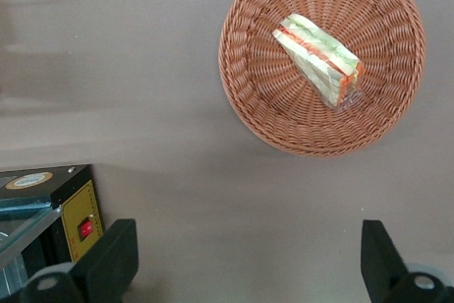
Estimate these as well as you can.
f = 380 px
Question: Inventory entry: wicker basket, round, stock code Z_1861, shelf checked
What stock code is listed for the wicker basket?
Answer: Z_1861

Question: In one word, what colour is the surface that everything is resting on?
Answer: Grey

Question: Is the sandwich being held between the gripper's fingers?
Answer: No, it isn't.

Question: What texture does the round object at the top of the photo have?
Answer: It has a woven, wicker-like texture.

